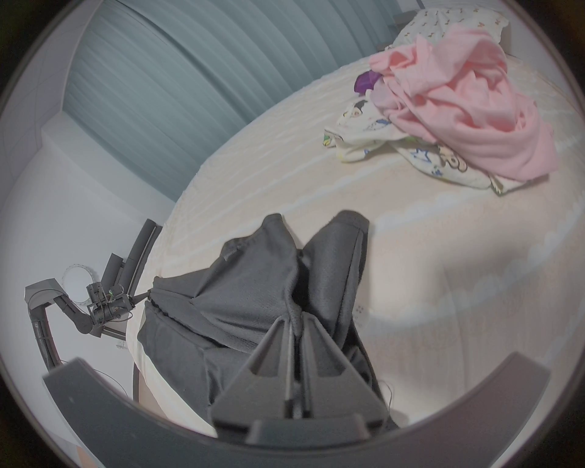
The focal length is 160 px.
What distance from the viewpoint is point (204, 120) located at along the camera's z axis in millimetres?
1188

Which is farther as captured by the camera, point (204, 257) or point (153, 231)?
point (153, 231)

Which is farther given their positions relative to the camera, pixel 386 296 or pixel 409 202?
pixel 409 202

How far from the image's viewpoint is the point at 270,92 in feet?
3.32

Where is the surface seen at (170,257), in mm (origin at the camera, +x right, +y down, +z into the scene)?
(-396, 76, 437)

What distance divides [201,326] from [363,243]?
0.21m

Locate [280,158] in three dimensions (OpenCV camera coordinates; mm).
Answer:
(-25, -158, 312)

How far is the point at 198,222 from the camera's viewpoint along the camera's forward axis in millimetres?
418

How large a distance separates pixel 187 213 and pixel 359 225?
0.67 metres

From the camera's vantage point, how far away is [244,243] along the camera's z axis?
0.677 ft

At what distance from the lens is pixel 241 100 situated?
1.06m

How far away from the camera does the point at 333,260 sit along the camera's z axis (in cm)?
11.0

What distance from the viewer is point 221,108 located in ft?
3.64

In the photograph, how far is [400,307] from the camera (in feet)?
0.30

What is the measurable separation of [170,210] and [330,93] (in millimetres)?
2558

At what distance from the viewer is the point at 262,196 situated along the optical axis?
0.27 metres

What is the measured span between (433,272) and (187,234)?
537 millimetres

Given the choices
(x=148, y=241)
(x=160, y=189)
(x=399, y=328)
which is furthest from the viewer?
(x=160, y=189)

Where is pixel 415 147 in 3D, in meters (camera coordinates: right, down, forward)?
(0.136, -0.095, 0.134)

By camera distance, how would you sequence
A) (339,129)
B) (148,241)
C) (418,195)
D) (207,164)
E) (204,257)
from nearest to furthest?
(418,195)
(339,129)
(204,257)
(207,164)
(148,241)

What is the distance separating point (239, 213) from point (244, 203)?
2.2 cm

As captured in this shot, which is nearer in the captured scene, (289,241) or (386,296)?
(386,296)

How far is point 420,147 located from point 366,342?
194 millimetres
